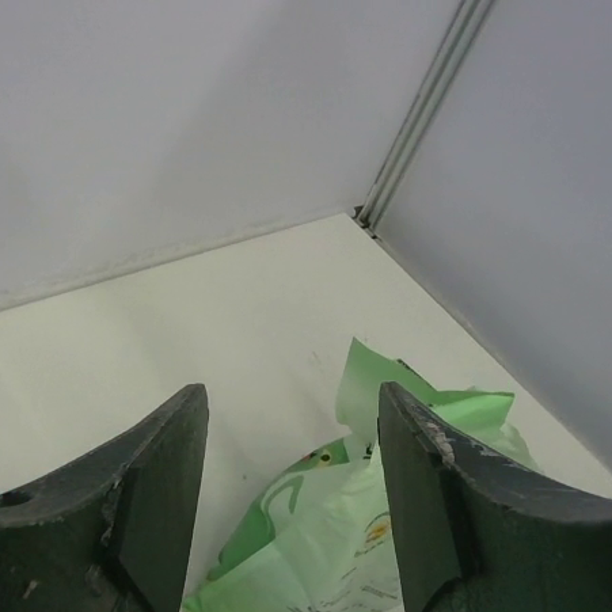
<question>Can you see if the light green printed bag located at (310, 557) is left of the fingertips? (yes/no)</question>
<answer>No</answer>
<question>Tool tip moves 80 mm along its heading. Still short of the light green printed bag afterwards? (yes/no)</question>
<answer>No</answer>
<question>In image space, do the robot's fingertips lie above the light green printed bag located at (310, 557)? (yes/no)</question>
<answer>Yes</answer>
